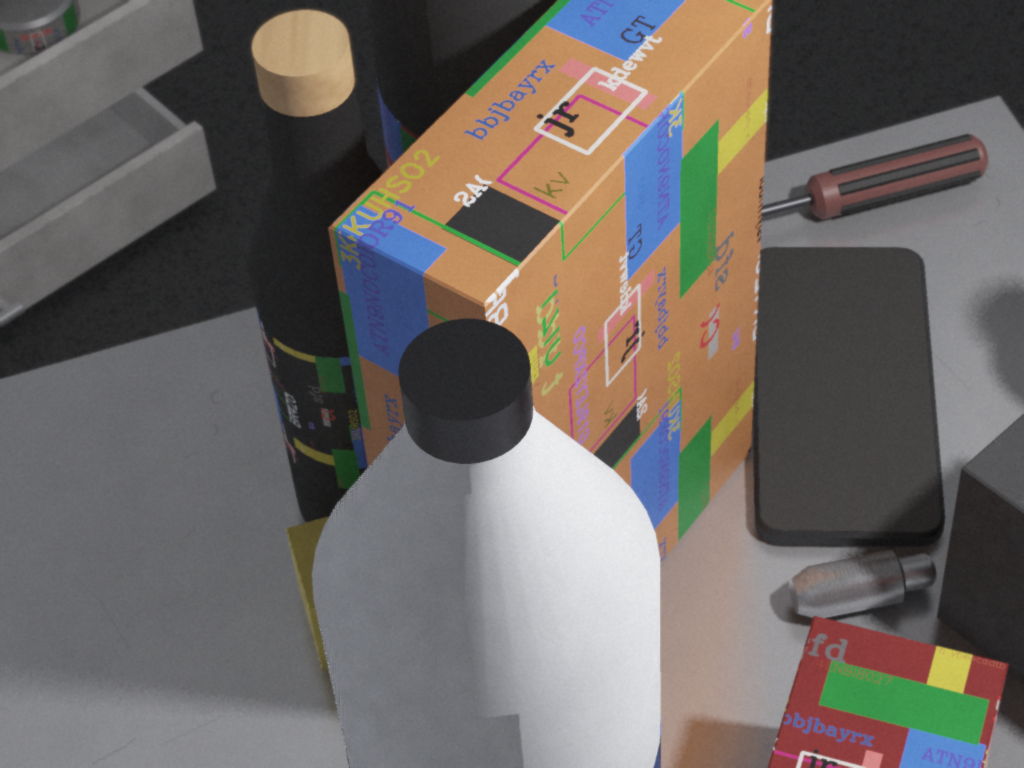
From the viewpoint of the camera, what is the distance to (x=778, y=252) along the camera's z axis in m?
0.943

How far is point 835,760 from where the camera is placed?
71.8 centimetres

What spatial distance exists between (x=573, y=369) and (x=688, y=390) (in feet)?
0.338

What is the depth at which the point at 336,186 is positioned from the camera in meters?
0.738

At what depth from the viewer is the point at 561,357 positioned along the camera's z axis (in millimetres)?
696

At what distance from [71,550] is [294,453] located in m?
0.103

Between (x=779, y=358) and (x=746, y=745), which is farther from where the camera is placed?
(x=779, y=358)

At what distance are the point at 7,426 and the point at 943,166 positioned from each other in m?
0.398

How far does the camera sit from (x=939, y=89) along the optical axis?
85.16 inches

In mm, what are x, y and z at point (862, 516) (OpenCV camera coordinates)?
(131, 49, 858)

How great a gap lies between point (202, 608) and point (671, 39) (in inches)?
11.62

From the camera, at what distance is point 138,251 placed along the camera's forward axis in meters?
2.085

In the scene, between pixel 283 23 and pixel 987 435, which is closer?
pixel 283 23

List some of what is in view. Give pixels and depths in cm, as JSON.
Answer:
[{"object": "box", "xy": [588, 238], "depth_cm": 67.5}, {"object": "plug", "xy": [859, 583], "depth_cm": 82.8}]

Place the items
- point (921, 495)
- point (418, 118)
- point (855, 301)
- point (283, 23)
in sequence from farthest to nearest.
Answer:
1. point (855, 301)
2. point (921, 495)
3. point (418, 118)
4. point (283, 23)

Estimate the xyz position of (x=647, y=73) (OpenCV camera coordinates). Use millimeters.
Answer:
(41, -93, 692)

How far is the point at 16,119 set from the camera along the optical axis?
72.68 inches

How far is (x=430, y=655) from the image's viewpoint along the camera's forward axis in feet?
1.800
